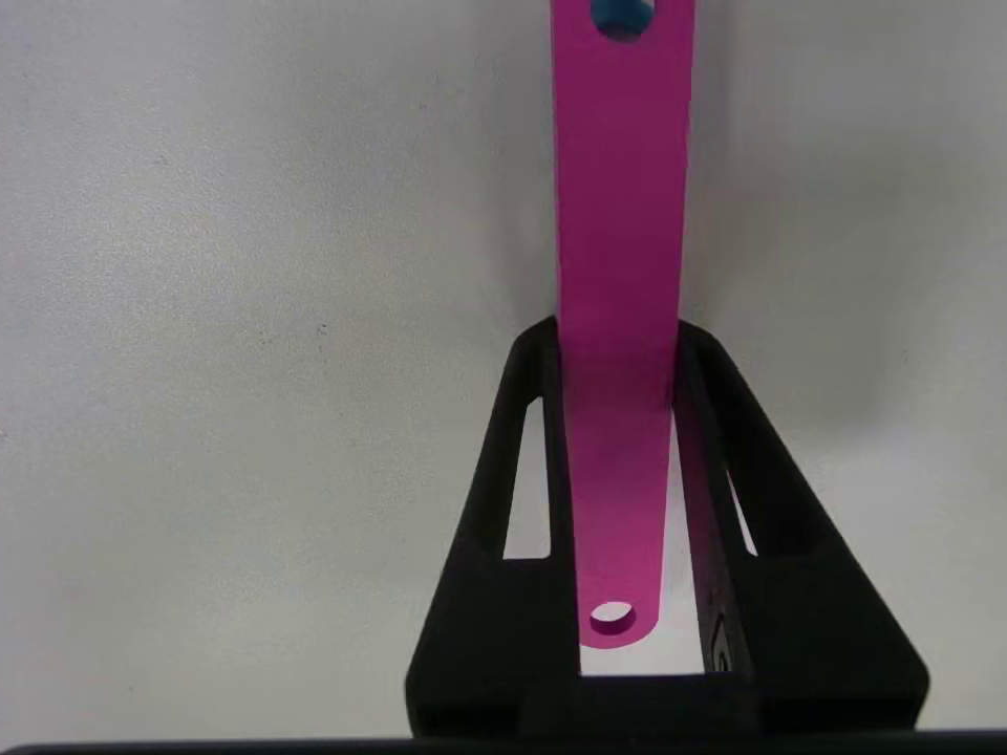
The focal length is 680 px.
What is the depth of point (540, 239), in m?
0.116
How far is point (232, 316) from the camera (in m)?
0.124
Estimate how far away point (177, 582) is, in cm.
15.3
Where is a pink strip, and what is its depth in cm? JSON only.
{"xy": [622, 263], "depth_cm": 10.3}
